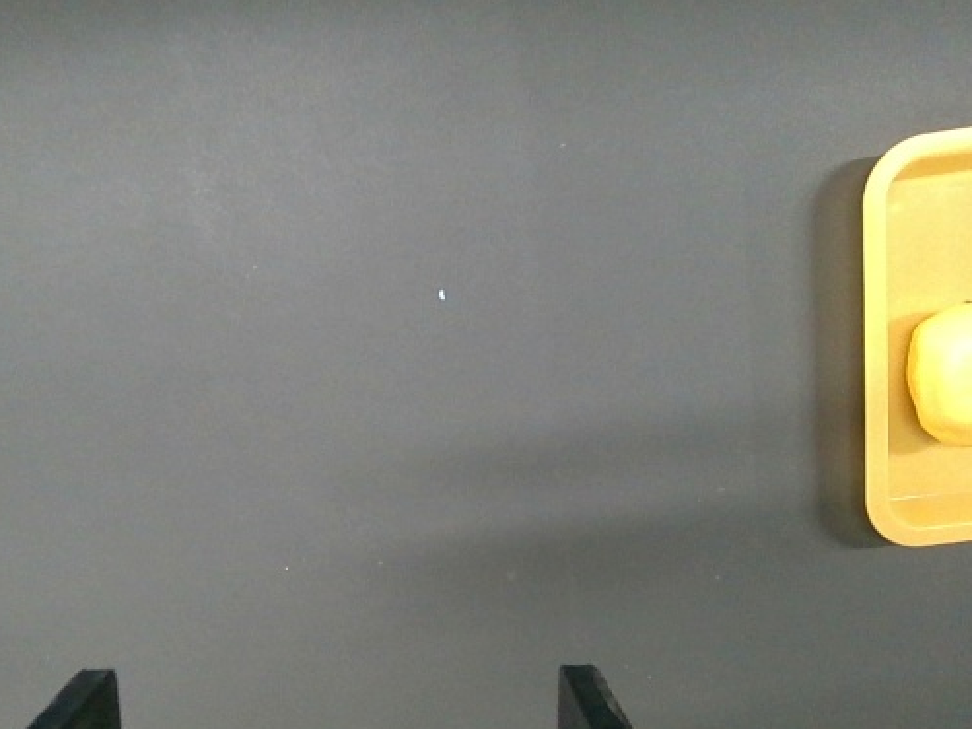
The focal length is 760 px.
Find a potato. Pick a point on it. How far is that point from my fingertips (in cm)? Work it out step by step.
Where the fingertips would meet: pixel (341, 717), depth ≈ 16.4 cm
Potato: pixel (957, 372), depth ≈ 45.8 cm
Forward = object depth - fingertip depth = 45.8 - 16.4 = 29.4 cm
Right of the fingertips ≈ 35.9 cm
Down from the fingertips ≈ -9.9 cm
Total distance = sqrt(forward^2 + right^2 + down^2) = sqrt(29.4^2 + 35.9^2 + (-9.9)^2) = 47.4 cm
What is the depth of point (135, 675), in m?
0.55
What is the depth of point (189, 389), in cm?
51.2
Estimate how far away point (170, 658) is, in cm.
55.0
